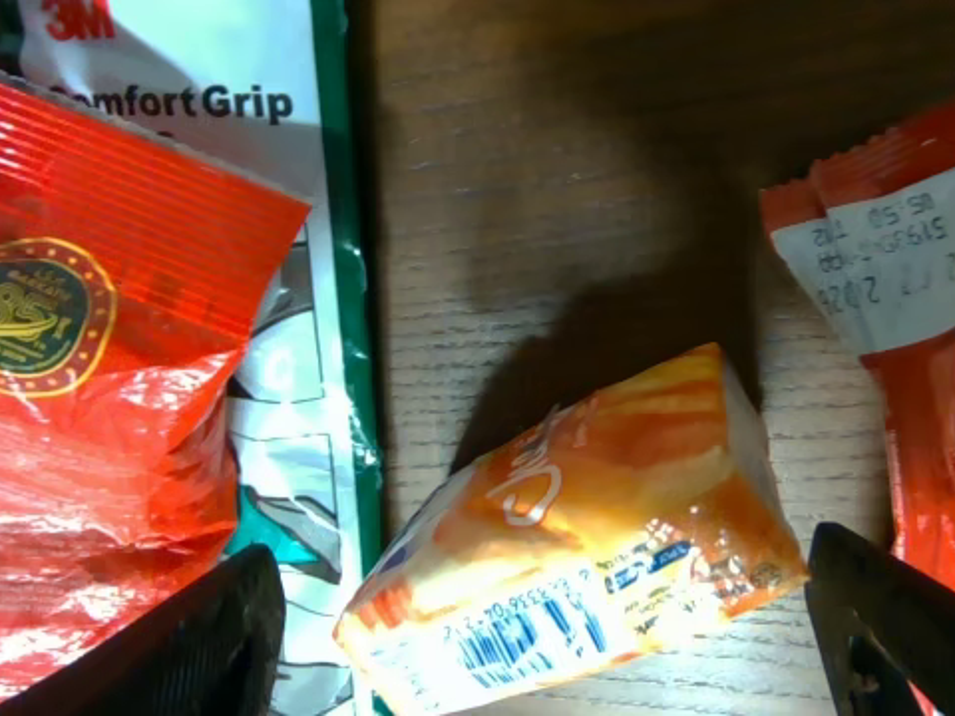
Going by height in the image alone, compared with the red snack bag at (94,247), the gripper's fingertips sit lower.
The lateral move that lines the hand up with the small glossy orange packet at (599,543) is 10 millimeters right.
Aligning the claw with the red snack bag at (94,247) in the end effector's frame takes 71 millimeters left and 44 millimeters up.
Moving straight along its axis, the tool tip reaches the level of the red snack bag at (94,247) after 30 millimeters.
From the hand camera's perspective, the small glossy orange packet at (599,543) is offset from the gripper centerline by 8 millimeters up.
